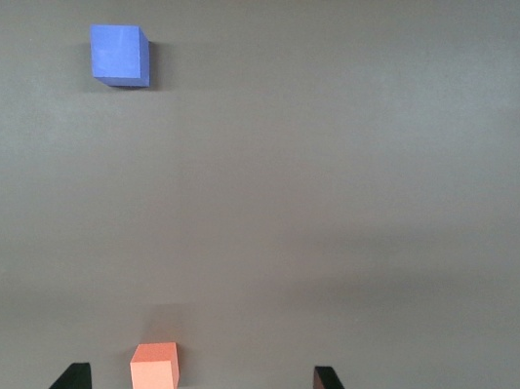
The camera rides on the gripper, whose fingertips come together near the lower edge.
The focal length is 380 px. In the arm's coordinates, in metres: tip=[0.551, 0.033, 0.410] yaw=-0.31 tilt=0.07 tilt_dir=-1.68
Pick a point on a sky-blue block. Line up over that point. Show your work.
Sky-blue block: at (121, 51)
Going straight down, the gripper lands at: (217, 225)
Offset right in the picture ≈ -0.112 m
Offset up in the picture ≈ 0.228 m
Picture right, in the arm's axes = (cos(yaw), sin(yaw)) = (cos(-0.31), sin(-0.31)) = (0.952, -0.305)
Picture up, in the arm's axes = (-sin(yaw), cos(yaw)) = (0.305, 0.952)
Move = offset right · picture right + offset up · picture up = -0.112 · (0.952, -0.305) + 0.228 · (0.305, 0.952) = (-0.037, 0.251) m
Target = tip + move = (0.551, 0.033) + (-0.037, 0.251) = (0.514, 0.284) m
Distance to move = √((-0.037)² + 0.251²) = 0.254 m
Lined up before moving (within 0.02 m)? 0.254 ≥ 0.02, so no
